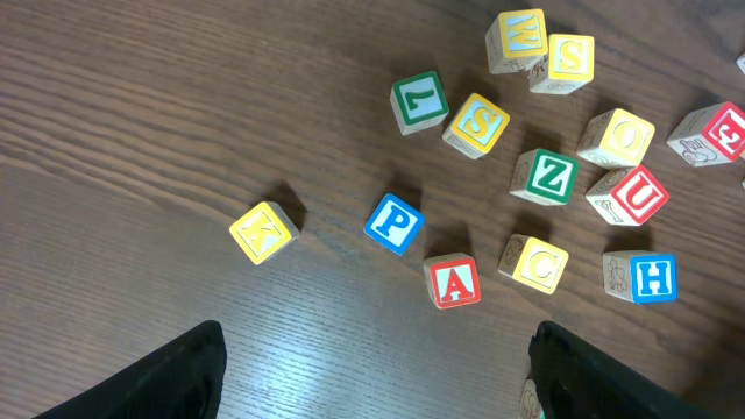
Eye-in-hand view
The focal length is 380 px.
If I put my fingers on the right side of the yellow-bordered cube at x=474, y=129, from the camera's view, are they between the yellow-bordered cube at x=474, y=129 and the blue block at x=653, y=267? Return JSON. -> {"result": "yes"}
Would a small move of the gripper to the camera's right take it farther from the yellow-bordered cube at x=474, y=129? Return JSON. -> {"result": "no"}
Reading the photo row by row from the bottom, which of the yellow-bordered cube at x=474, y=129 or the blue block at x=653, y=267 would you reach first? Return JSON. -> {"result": "the blue block"}
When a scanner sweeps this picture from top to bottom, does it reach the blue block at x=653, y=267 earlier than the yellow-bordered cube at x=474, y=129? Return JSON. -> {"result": "no"}
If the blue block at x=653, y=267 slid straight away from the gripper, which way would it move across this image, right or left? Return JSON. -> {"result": "right"}
